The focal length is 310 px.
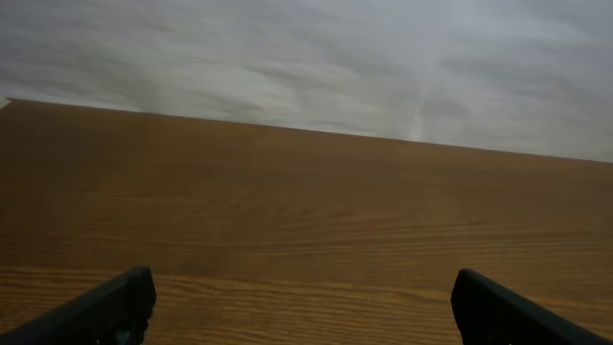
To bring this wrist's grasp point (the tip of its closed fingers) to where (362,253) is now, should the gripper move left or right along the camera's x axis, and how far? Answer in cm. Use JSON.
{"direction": "right", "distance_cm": 7.2}

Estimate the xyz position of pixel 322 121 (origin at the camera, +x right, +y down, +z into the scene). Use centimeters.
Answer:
(4.6, -10.5, 63.1)

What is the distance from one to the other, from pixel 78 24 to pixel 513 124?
0.840 m

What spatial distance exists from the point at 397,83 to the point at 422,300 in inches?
16.45

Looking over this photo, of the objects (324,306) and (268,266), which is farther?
(268,266)

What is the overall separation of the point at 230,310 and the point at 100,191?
0.808 ft

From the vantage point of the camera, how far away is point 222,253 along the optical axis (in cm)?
33.2

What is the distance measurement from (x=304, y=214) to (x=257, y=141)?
0.214 m

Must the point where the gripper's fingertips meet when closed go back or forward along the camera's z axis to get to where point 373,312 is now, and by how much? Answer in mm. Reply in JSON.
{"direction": "forward", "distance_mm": 195}

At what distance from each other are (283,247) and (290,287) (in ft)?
0.173

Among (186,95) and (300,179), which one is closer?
(300,179)

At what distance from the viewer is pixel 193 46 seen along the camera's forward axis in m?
0.544

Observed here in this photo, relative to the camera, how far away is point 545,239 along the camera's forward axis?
419 mm

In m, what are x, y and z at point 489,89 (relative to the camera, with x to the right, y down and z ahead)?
(0.371, -0.163, 0.601)

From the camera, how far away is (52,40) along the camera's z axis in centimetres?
53.0

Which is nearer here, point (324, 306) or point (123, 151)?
point (324, 306)

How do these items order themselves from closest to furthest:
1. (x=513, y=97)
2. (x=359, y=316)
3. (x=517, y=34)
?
1. (x=359, y=316)
2. (x=517, y=34)
3. (x=513, y=97)

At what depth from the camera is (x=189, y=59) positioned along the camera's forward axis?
0.555 m

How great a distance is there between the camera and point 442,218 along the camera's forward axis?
43.2cm

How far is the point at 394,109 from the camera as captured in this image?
0.622 meters

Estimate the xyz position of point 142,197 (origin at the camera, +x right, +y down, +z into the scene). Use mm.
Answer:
(-200, 31, 392)

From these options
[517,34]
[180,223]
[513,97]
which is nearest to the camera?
[180,223]

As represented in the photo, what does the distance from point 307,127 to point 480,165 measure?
344mm

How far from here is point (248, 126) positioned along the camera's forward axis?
618 mm

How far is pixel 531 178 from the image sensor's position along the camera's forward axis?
22.58 inches

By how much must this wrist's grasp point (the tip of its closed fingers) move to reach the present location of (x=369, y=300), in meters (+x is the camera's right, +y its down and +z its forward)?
(0.068, 0.089, 0.207)

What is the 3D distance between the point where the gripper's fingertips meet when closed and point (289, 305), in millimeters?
212
